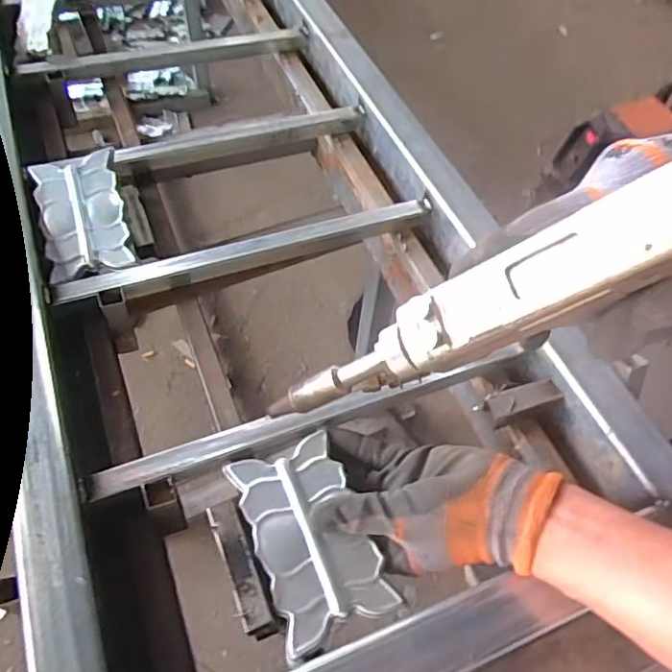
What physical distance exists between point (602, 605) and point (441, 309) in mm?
199

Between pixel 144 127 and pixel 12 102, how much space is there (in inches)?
55.25

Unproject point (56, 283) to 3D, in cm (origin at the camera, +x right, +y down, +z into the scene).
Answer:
(-24.5, -4.6, 50.9)

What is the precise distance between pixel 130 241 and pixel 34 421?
196 mm

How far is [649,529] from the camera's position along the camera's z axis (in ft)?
1.09

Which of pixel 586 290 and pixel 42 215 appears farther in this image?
pixel 42 215

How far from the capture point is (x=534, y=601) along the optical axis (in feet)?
1.18

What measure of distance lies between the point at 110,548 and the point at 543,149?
1921 mm

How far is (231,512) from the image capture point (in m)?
0.40

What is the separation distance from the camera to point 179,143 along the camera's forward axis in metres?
0.62

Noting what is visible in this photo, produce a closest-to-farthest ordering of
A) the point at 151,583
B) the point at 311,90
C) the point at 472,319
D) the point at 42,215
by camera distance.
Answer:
the point at 472,319 < the point at 151,583 < the point at 42,215 < the point at 311,90

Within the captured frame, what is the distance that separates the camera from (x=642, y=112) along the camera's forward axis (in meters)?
1.52

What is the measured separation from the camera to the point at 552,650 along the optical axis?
0.36 metres

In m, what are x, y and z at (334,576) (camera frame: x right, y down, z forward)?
(-0.001, 0.158, 0.381)

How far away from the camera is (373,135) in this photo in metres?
0.67

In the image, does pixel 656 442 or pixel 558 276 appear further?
pixel 656 442

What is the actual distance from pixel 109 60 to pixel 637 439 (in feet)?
2.28

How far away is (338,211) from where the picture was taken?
28.21 inches

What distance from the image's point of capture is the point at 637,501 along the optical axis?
1.383 feet

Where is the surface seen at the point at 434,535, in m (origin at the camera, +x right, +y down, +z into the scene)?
(0.062, 0.126, 0.366)

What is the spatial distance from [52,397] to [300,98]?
507mm

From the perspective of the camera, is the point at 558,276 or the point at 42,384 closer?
the point at 558,276

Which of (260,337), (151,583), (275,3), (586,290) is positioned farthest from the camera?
(260,337)
